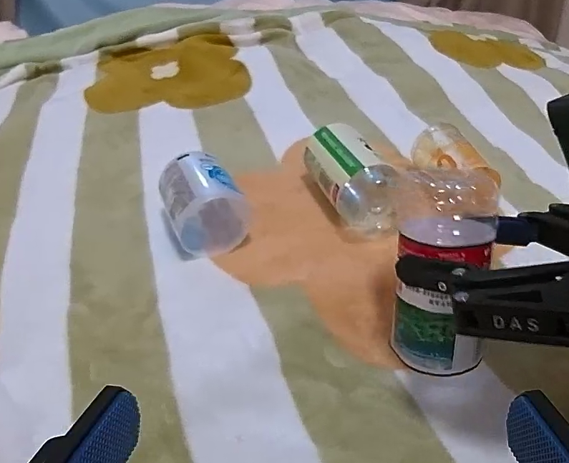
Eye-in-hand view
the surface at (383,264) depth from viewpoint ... 34.3 cm
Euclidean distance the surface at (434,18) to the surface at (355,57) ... 47.1 cm
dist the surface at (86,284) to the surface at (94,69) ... 44.9 cm
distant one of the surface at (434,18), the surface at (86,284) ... the surface at (434,18)
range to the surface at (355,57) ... 65.4 cm
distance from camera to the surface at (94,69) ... 62.5 cm
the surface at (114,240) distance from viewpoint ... 36.3 cm
